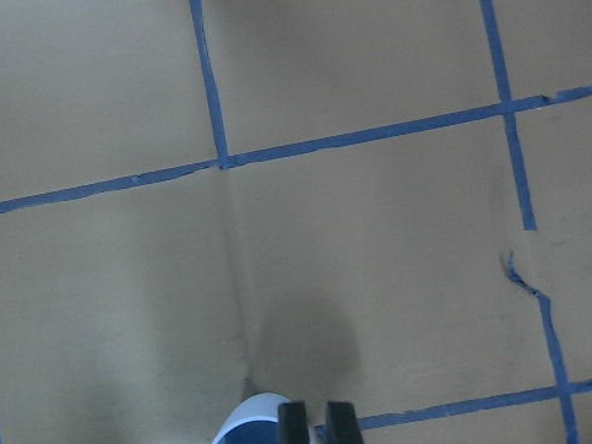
What's the depth to point (5,279)? No need to be exact.
Answer: 49 centimetres
From this vantage point, how far off is point (403,400)? No need to be exact.
Answer: 48 centimetres
Give an estimate of the distance between point (5,279) and point (32,255). No need to be exact.
Answer: 3 centimetres
Say whether point (79,10) is located less than 20 centimetres from the camera that shot this. Write 1 for yes and 0 for no.
Answer: 0
Point (470,166) from point (403,400), distance? No need to be exact.
Answer: 20 centimetres
Not the pixel distance, the real one: how far is point (79,10) from point (543,151)? No need to be exact.
Answer: 41 centimetres
distance from camera to point (32,255)? No need to be exact.
Answer: 49 centimetres
